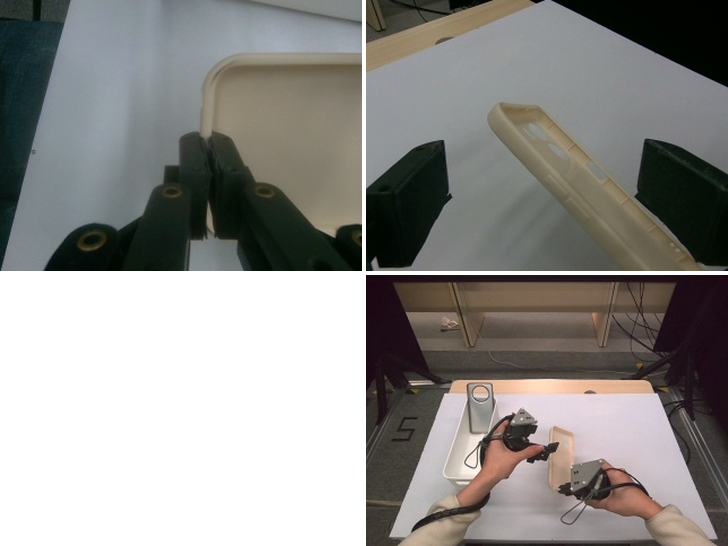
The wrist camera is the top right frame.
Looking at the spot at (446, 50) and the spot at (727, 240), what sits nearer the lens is the spot at (727, 240).
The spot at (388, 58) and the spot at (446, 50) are 3.7in apart.
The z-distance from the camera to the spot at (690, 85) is 16.0in.
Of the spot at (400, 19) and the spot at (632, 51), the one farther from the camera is the spot at (400, 19).
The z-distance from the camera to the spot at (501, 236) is 8.4in.
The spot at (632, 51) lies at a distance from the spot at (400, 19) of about 65.1in.
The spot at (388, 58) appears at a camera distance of 14.0in.
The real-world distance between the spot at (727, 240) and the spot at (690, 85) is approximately 15.4in.
